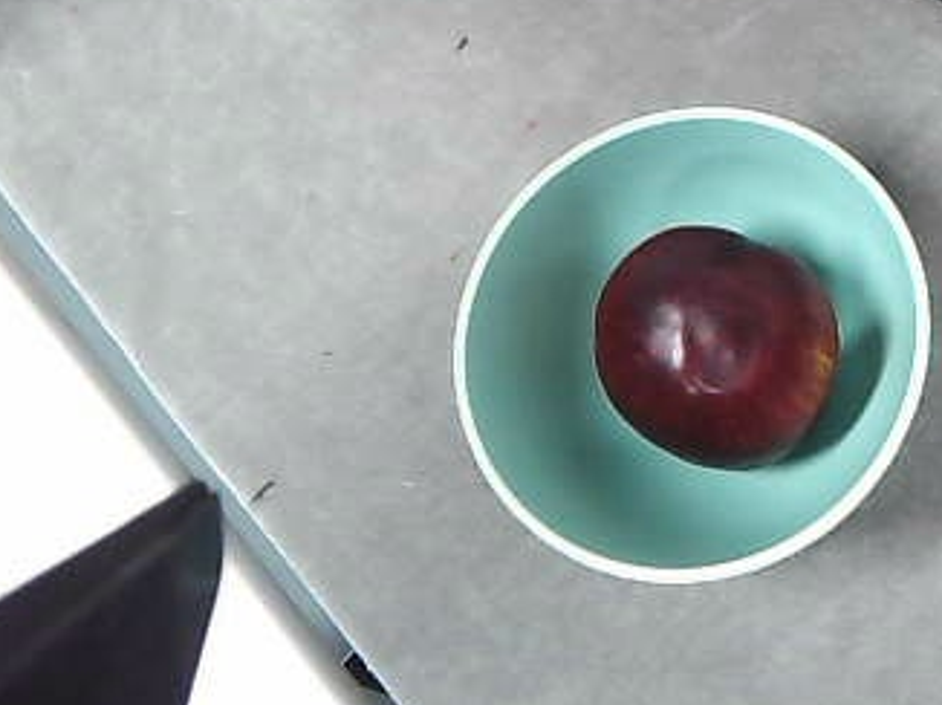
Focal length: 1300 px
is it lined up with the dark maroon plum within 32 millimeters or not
no
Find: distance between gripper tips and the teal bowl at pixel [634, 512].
219 millimeters
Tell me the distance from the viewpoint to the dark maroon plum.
313 millimeters
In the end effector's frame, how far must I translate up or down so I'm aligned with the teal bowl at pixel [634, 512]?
down 123 millimeters
